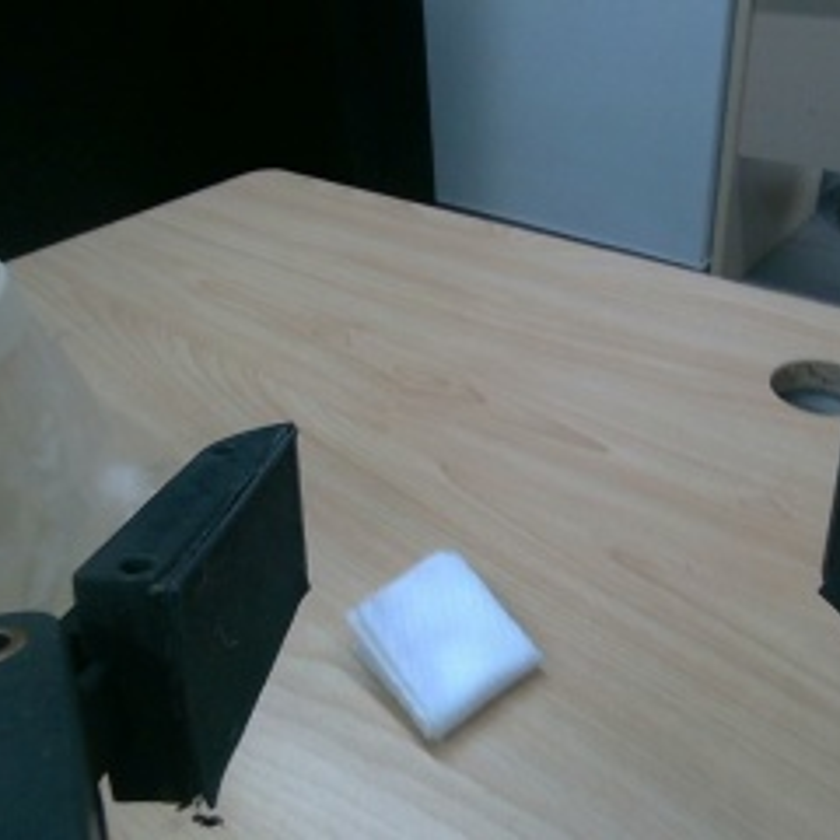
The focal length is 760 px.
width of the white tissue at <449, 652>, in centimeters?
4.5 cm.
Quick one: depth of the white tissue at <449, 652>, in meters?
0.245 m.
